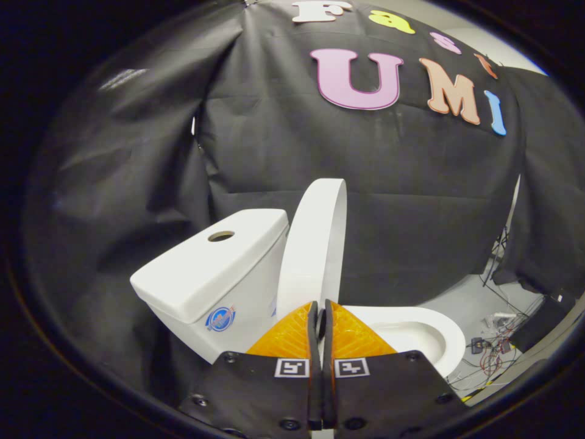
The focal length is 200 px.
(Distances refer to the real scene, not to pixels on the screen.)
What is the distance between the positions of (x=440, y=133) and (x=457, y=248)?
0.585m

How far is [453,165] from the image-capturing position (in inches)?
20.99

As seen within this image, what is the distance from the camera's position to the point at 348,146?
549mm

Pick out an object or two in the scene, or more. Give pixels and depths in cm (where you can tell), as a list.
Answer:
- small round blue sticker (220, 319): 20.7 cm
- wrinkled black cloth wall (132, 183)
- dark flat box (543, 320)

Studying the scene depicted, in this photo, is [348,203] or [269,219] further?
[348,203]

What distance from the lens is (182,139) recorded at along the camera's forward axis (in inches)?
16.61

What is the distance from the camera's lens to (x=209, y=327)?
0.187 meters

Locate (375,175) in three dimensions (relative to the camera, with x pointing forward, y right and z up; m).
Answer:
(0.574, 0.254, 0.163)

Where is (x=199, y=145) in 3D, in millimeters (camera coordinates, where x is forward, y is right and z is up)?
(519, -290, 254)

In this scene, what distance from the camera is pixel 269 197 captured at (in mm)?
614

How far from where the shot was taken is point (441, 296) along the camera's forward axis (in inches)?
32.12

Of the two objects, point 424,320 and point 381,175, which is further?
point 381,175

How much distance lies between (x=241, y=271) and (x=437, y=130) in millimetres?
748

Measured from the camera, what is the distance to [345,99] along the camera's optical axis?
1.613 feet

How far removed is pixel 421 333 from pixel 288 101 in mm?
845

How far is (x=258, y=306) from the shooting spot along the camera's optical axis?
0.295 meters

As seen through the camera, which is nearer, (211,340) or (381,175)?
(211,340)

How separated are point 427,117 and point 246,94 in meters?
0.600
